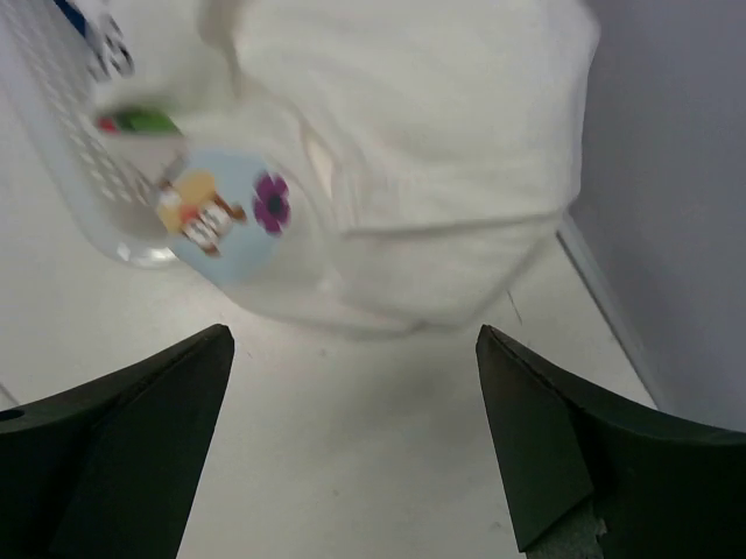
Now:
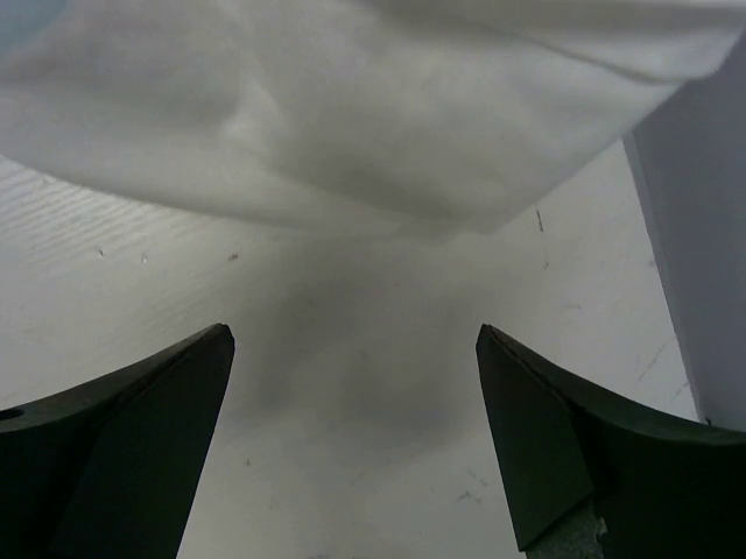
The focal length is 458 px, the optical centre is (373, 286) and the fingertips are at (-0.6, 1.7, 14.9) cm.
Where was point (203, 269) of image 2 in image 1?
[304, 362]
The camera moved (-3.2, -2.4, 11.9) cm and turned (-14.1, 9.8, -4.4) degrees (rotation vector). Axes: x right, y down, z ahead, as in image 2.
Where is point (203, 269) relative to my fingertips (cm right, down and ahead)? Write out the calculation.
In image 1: (304, 362)
Lens distortion: small
Corrected for the turn = (304, 362) rotated by (14.1, -9.8, 4.4) degrees = (220, 240)
Disparity in y = 240 − 269 = -29 px
Pixels from centre = 240 − 286 = -46 px
Depth = (focal length × move down − pixels from centre × move ahead) ÷ disparity = (458 × (-2.4) − (-46) × 11.9) ÷ (-29) = (-1099.2 − (-547.4)) ÷ (-29) = -551.8 ÷ (-29) = 19.0 cm
Right of the camera = (x − centre x) × depth ÷ focal length = (203 − 373) × 19.0 ÷ 458 = -7.1 cm
Down from the camera = (y − centre y) × depth ÷ focal length = (269 − 286) × 19.0 ÷ 458 = -0.7 cm
Offset = (right, down, depth) − fingertips = (-7.1, -0.7, 19.0) − (-0.6, 1.7, 14.9) = (-6.5, -2.4, 4.1) cm
If I closed now, would that point be between the fingertips? no
